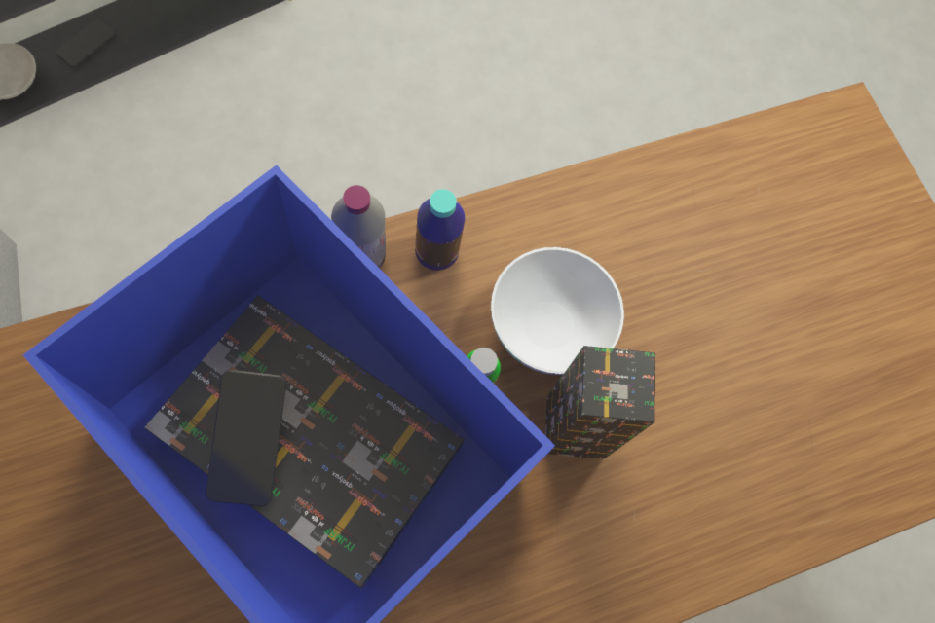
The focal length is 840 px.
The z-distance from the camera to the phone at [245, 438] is 88.9 cm.
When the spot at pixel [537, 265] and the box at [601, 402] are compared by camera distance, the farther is the spot at pixel [537, 265].
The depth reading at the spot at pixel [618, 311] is 101.3 cm.
